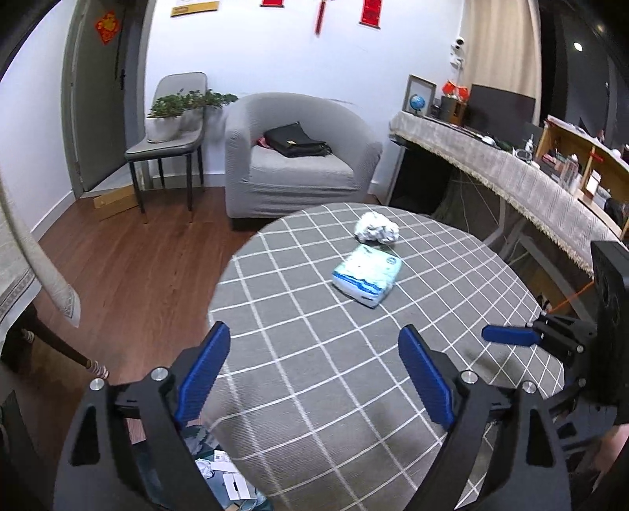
Operator: Determine whether the light blue tissue pack at (365, 275) is narrower than 3 centimetres. (Y/N)
Robot: N
Operator: Of the two, the light blue tissue pack at (365, 275) and the bag at (289, 140), which one is farther back? Answer in a sentence.
Robot: Of the pair the light blue tissue pack at (365, 275) and the bag at (289, 140), the one farther out is the bag.
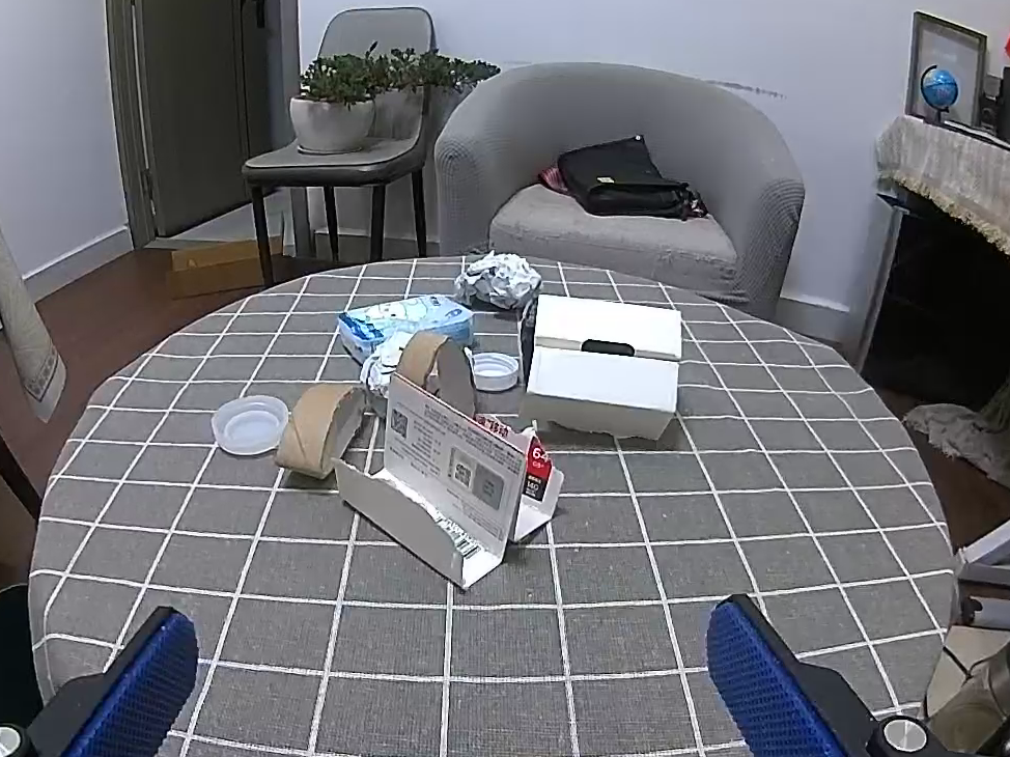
Operator: Determine whether the white box at (604, 361) is narrower than 3 centimetres. (Y/N)
Robot: N
Operator: Of the two, the white box at (604, 361) and the grey armchair at (516, 121), which one is farther back? Answer in a sentence.
Robot: Of the pair the white box at (604, 361) and the grey armchair at (516, 121), the one farther out is the grey armchair.
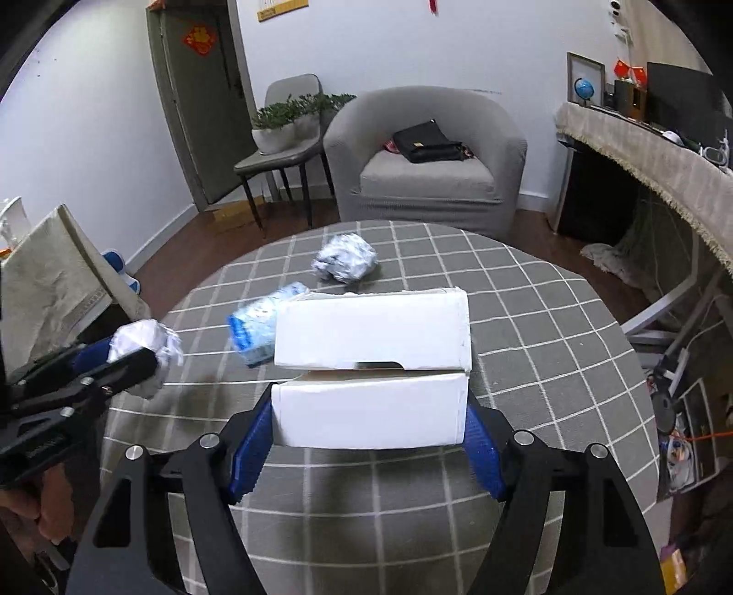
Operator: Determine whether the white cardboard box at (411, 329) is narrower than 1.4 centimetres. (Y/N)
Robot: N
Operator: Of the two, the white cardboard box at (411, 329) and the blue packet at (253, 323), which one is farther back? Answer in a sentence.
Robot: Of the pair the white cardboard box at (411, 329) and the blue packet at (253, 323), the one farther out is the blue packet.
